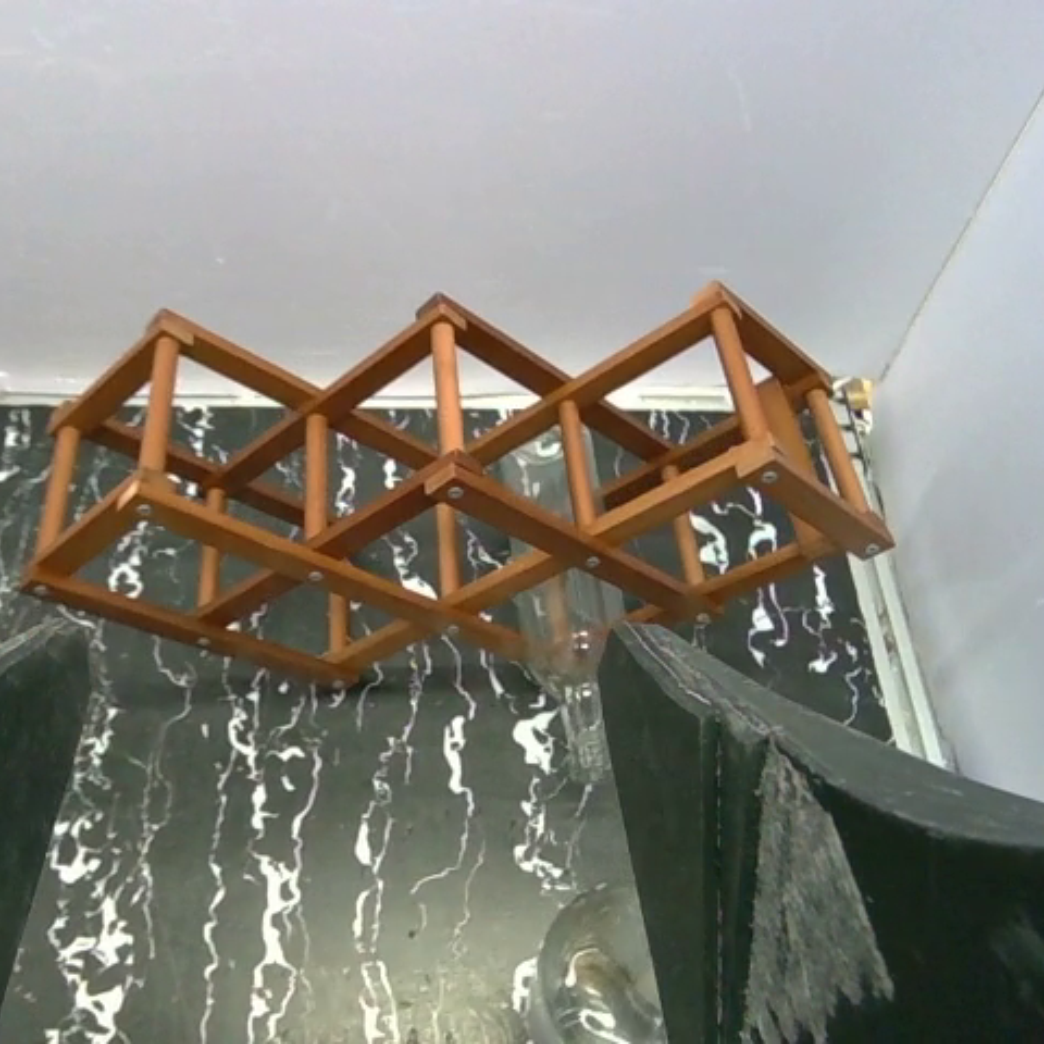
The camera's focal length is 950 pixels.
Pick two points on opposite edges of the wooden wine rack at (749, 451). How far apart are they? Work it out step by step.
Actual size ≈ 46.6 cm
Edges: (44, 508), (852, 463)
Apparent size = sqrt((852 - 44)^2 + (508 - 463)^2) = 809 px
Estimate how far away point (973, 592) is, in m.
0.622
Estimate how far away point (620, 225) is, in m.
0.679
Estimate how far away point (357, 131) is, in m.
0.629
